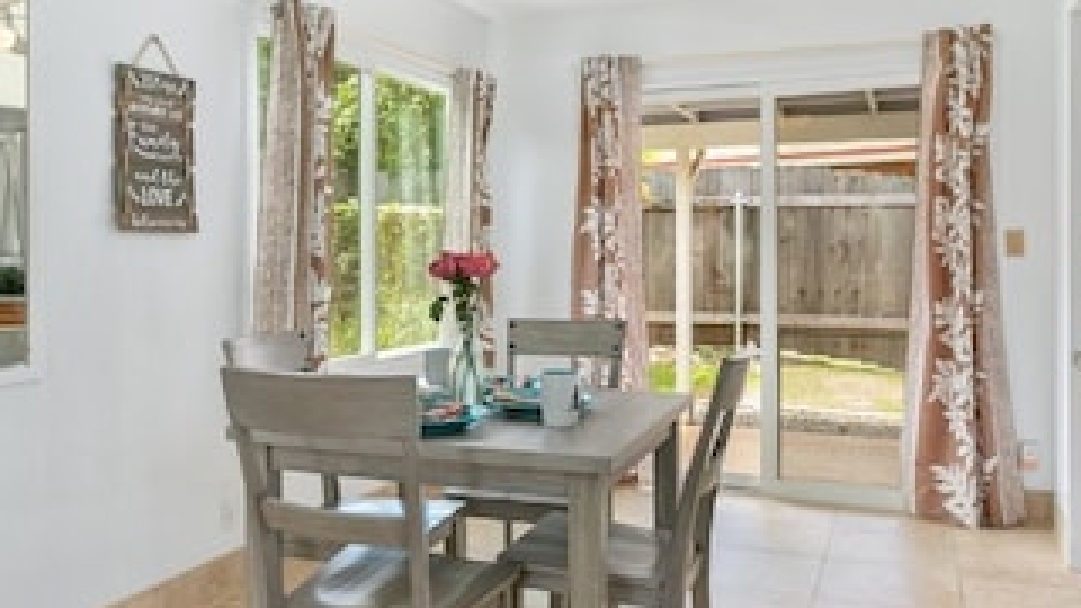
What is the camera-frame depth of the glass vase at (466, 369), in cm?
264.6
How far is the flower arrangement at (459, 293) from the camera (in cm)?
264.6
